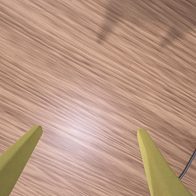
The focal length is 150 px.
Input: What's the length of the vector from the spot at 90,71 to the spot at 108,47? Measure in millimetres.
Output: 39 mm.
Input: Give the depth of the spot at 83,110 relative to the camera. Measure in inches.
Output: 8.5 in.
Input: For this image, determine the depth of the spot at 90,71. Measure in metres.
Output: 0.201 m.
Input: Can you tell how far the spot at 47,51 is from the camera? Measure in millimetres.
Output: 200 mm.
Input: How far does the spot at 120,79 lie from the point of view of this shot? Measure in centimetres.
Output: 19.9 cm.
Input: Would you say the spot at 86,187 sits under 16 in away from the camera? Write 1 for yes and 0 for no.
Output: 1
